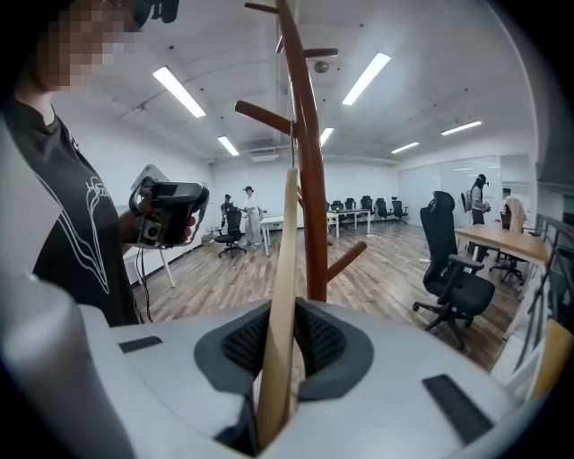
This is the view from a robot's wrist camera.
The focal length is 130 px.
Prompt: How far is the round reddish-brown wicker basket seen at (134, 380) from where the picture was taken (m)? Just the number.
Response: round reddish-brown wicker basket not visible

Prompt: What's the z-distance of the pole seen at (307, 180) from the camera (m)? Just the number.
Response: 0.16

